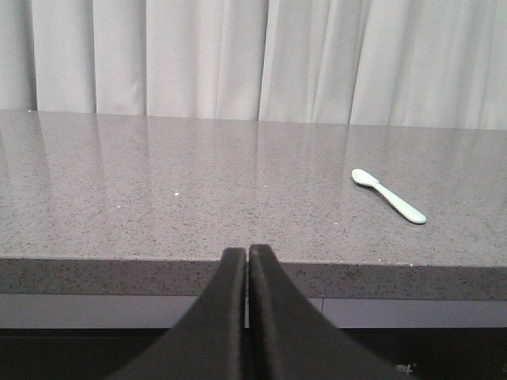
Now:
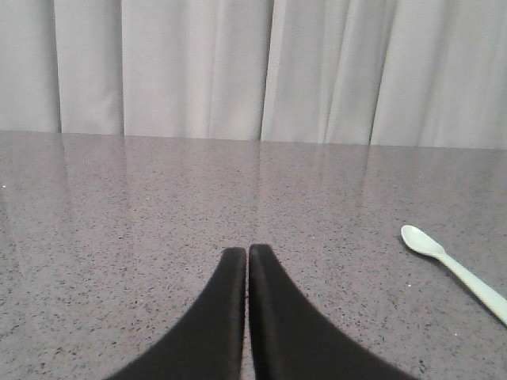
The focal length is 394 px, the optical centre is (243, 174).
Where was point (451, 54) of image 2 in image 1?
[415, 48]
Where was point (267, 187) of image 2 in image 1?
[260, 150]
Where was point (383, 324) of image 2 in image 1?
[325, 215]
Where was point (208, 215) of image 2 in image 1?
[215, 164]
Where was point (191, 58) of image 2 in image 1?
[201, 52]
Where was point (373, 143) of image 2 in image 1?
[352, 123]
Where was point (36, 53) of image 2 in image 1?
[78, 49]
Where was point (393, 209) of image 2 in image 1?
[353, 163]
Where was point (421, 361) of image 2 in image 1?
[343, 230]
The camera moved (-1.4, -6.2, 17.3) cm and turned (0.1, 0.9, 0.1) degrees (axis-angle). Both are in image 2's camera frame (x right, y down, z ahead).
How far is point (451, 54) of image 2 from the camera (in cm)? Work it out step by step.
In image 1: (415, 48)
Lens distortion: small
Without the rotation = (415, 48) rotated by (-0.1, -0.9, -0.1) degrees = (407, 49)
Parallax in x = 407 - 451 = -44 px
Pixels from centre = 407 - 243 = 164 px
Depth = (focal length * move right - pixels from centre * move ahead) / parallax = (394 * (-1.4) - 164 * 17.3) / (-44) = (-551.6 - 2837.2) / (-44) = -3388.8 / (-44) = 77.0 cm
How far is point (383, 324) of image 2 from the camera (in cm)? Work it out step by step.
In image 1: (325, 215)
Lens distortion: small
Without the rotation = (325, 215) rotated by (-0.1, -0.9, -0.1) degrees = (319, 215)
Parallax in y = 215 - 324 = -109 px
Pixels from centre = 215 - 174 = 41 px
Depth = (focal length * move down - pixels from centre * move ahead) / parallax = (394 * (-6.2) - 41 * 17.3) / (-109) = (-2442.8 - 709.3) / (-109) = -3152.1 / (-109) = 28.9 cm
